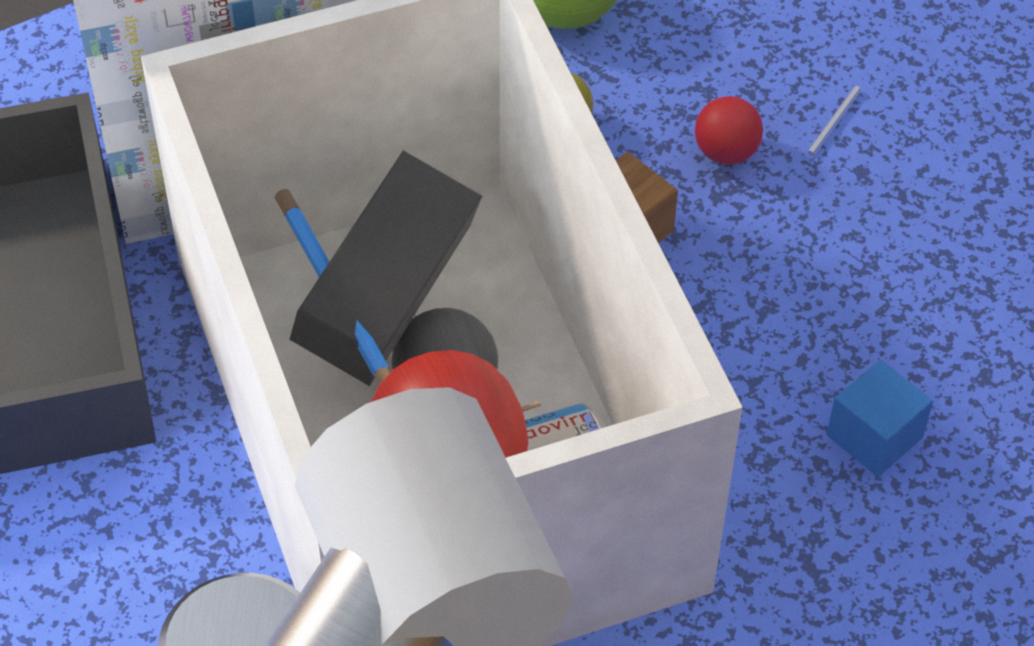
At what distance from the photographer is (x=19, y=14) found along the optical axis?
254.6cm

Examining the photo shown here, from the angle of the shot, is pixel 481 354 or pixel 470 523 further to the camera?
pixel 481 354

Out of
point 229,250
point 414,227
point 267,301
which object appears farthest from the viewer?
point 267,301

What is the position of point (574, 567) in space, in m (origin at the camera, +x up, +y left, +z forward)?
(-0.117, -0.028, 1.075)

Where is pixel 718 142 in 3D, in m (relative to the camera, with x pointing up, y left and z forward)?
(0.104, -0.116, 1.291)

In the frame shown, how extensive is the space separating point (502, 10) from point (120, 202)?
24.3cm

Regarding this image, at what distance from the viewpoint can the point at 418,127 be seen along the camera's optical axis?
123.9cm

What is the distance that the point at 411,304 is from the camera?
1151mm

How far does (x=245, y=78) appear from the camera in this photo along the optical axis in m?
1.159

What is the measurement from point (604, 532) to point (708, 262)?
0.863ft

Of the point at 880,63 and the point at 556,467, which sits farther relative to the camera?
the point at 880,63

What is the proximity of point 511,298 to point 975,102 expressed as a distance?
316mm

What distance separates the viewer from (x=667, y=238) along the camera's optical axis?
1.285 meters

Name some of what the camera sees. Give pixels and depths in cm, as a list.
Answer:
- ball (729, 130): 128.7 cm

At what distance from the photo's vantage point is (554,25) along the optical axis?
1.358 metres

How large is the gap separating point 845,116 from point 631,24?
14.6cm

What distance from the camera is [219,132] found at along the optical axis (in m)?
1.184

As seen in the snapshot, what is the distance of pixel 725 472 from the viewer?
1.055 meters
